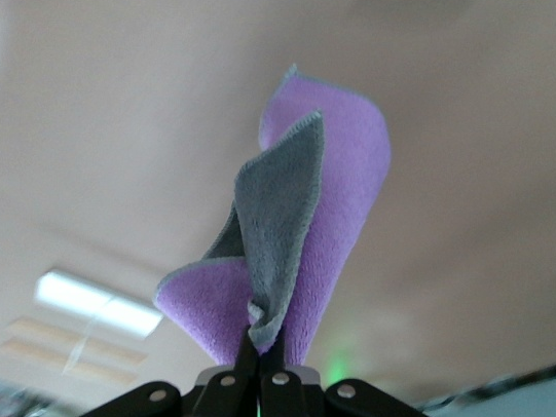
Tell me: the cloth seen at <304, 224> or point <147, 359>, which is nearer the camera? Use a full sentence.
The nearer to the camera, of the cloth seen at <304, 224> and point <147, 359>, is the cloth seen at <304, 224>.

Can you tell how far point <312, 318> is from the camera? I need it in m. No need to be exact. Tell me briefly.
In camera coordinates, point <312, 318> has a depth of 0.16 m.

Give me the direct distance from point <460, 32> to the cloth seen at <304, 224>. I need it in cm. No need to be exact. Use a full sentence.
The distance separating point <460, 32> and the cloth seen at <304, 224> is roughly 34 cm.

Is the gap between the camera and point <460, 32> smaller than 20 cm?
no

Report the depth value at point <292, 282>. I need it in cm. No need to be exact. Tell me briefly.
Point <292, 282> appears at a camera distance of 16 cm.

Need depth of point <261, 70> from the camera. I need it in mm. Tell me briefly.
In camera coordinates, point <261, 70> has a depth of 448 mm.

